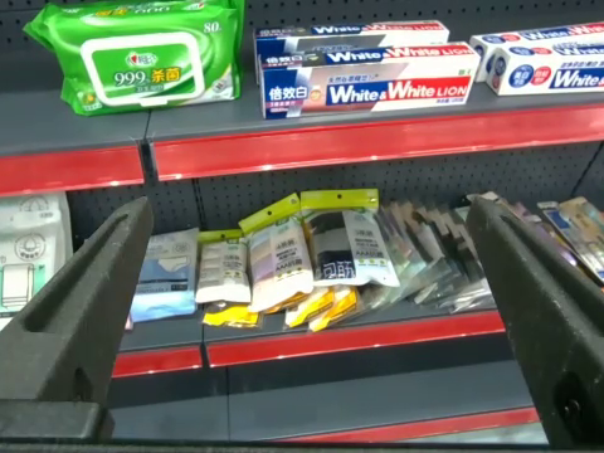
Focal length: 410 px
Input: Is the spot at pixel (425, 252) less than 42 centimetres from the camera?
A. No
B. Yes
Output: A.
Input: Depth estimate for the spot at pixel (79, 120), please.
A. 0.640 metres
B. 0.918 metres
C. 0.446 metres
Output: C.
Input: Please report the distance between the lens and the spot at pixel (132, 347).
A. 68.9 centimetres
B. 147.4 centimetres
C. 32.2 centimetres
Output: A.
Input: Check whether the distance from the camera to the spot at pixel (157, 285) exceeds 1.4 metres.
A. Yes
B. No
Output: B.
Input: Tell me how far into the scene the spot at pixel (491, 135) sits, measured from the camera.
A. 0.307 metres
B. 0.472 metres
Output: B.
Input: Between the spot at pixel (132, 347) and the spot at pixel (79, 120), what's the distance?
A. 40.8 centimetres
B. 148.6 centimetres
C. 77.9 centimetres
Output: A.
